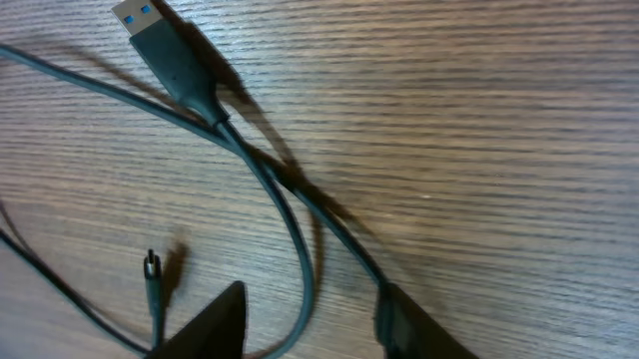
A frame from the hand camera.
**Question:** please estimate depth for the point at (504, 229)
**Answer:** about 95 mm

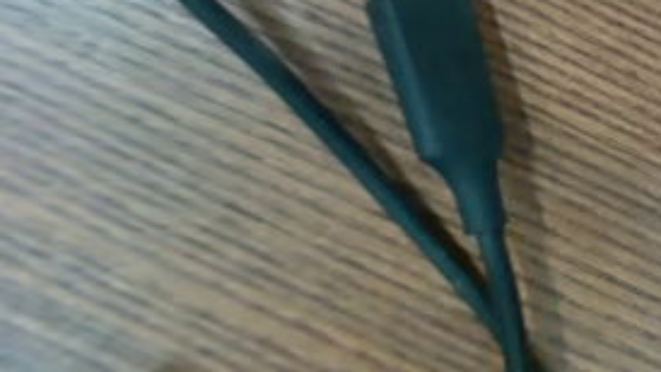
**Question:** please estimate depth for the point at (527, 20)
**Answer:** about 118 mm

